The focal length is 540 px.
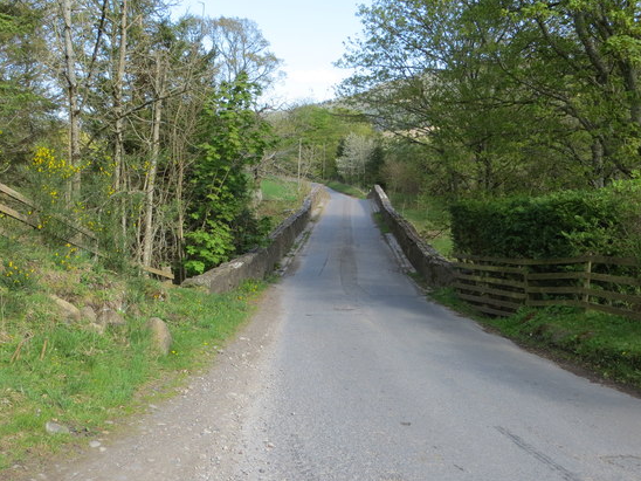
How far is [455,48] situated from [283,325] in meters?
16.4

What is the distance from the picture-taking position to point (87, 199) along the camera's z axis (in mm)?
9629

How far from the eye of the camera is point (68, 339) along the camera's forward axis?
6325 mm

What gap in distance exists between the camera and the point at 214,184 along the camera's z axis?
17.0m

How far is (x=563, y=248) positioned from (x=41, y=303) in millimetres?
9443

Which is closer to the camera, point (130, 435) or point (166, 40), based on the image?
point (130, 435)

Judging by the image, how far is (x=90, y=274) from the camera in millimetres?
8462

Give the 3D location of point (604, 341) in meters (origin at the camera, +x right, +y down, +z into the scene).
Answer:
(4.34, 1.54, 8.33)

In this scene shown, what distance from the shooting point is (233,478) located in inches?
167

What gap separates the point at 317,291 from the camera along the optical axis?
16714 mm

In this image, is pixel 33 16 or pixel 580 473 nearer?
pixel 580 473

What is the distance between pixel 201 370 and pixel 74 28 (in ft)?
29.2

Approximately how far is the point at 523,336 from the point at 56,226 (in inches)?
342

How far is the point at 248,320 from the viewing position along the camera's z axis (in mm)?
11746

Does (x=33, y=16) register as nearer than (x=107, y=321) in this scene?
No

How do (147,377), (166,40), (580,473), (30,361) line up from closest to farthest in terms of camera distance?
(580,473), (30,361), (147,377), (166,40)

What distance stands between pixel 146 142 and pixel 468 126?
11.1 metres

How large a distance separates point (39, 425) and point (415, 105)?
77.7 ft

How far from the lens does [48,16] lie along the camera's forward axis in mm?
13742

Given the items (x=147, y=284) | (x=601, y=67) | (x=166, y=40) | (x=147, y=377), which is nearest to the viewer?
(x=147, y=377)

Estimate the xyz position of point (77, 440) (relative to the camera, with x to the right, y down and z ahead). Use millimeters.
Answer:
(-2103, 1733, 4636)

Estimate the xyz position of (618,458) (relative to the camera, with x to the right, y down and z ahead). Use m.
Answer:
(2.59, 1.89, 4.72)

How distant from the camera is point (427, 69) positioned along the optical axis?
954 inches
